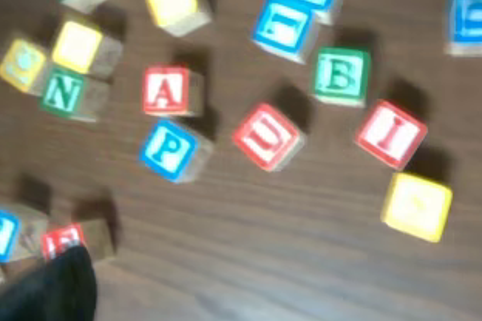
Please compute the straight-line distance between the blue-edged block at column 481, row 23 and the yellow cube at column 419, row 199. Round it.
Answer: That's roughly 11 centimetres.
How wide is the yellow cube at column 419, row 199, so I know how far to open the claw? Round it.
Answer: 3 centimetres
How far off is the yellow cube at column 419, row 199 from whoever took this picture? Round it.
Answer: Maybe 28 centimetres.
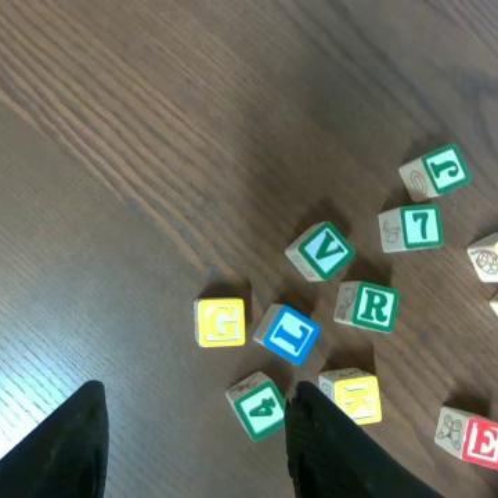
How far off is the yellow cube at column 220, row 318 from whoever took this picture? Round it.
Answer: Maybe 29 centimetres.
